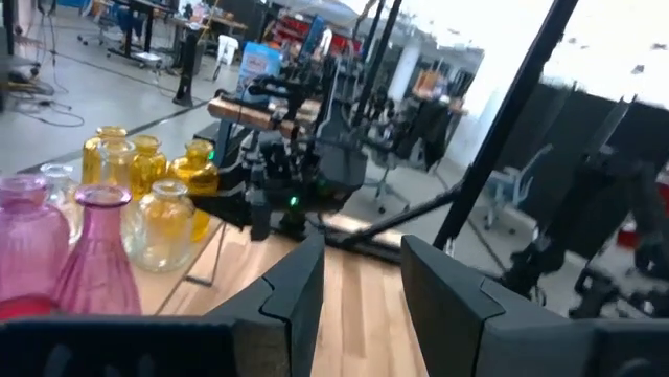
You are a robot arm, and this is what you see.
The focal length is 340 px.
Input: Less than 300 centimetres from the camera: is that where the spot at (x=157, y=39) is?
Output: No.
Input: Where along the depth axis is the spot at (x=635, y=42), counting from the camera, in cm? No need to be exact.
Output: 370 centimetres.
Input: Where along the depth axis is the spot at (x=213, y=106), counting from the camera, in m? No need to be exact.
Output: 1.70 metres.
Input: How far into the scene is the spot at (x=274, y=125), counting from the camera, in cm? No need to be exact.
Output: 174 centimetres.
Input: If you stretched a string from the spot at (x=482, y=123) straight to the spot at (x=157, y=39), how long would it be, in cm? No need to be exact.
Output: 489 centimetres.
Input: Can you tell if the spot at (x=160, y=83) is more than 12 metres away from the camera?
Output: No.
